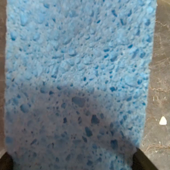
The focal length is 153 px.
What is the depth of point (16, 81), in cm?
7.4
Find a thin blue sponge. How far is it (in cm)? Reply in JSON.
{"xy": [78, 43], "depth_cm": 7.4}
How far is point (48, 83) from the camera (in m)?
0.074
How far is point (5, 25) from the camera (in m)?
0.141
